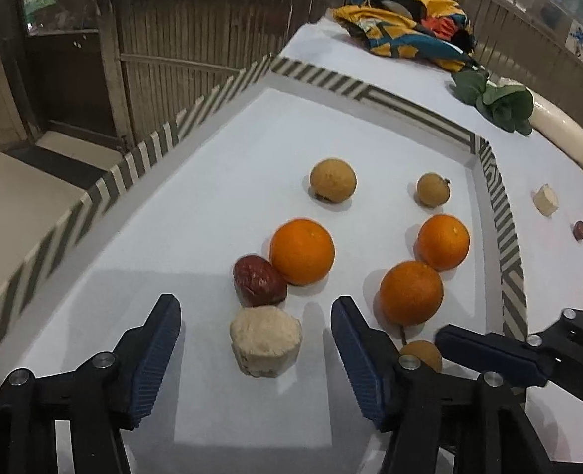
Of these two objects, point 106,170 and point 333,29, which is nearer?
point 333,29

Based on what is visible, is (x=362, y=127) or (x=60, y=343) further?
(x=362, y=127)

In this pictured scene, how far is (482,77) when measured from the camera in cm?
37.7

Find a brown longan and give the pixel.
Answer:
(421, 352)

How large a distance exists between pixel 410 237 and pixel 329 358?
0.10 metres

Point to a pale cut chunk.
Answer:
[265,340]

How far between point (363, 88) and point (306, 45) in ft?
0.75

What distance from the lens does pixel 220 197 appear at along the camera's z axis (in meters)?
0.18

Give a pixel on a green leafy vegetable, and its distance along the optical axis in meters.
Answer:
(497,99), 0.344 meters

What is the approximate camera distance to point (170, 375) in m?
0.11

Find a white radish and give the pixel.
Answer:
(566, 129)

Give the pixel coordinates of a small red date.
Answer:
(579, 231)

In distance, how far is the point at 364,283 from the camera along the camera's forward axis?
0.16m

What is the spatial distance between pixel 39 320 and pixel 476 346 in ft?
0.65

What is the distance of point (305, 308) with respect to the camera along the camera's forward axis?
0.477 feet

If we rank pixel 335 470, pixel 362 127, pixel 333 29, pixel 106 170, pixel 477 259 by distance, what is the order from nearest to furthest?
pixel 335 470
pixel 477 259
pixel 362 127
pixel 333 29
pixel 106 170

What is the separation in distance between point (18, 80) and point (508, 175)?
1.93 meters

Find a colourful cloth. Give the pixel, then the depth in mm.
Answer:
[408, 25], 408 mm

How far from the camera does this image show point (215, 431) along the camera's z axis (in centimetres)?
10.4

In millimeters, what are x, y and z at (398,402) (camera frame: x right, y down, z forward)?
(29, 43, 69)

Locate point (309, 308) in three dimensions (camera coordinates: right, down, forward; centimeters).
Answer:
(0.9, 3.5, 14.6)

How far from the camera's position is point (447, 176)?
241 millimetres

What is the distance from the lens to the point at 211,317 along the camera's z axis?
0.439ft
